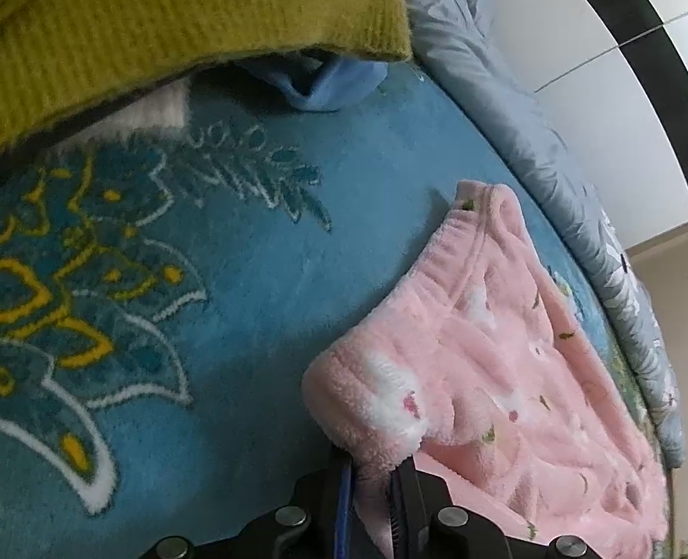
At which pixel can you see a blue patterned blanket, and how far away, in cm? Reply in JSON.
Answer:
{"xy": [245, 299], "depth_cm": 15.2}

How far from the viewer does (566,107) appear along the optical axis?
146.3 centimetres

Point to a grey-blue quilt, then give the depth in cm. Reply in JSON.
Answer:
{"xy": [516, 105], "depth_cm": 58.2}

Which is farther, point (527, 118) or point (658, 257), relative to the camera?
point (658, 257)

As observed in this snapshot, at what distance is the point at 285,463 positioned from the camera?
12.8 centimetres

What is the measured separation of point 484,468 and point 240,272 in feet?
0.456

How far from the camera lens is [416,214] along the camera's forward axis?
0.285 metres

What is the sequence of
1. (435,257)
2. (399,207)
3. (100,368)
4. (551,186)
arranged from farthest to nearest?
(551,186) → (399,207) → (435,257) → (100,368)

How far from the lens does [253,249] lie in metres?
0.166

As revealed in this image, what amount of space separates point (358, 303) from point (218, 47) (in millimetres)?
136

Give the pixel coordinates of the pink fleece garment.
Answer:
[509, 394]

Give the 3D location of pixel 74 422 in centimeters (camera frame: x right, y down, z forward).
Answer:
(-8.1, 3.8, 8.8)

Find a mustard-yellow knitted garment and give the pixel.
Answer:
(107, 23)

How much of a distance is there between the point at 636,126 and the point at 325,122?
1.889m

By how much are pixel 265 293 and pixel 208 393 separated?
51 millimetres

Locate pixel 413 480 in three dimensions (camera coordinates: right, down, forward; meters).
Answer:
(0.017, 0.049, 0.085)

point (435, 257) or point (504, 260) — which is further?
point (504, 260)

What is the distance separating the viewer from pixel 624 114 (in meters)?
1.351

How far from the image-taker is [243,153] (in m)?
0.189

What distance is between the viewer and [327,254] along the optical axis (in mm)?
197

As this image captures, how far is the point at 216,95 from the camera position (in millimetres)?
196
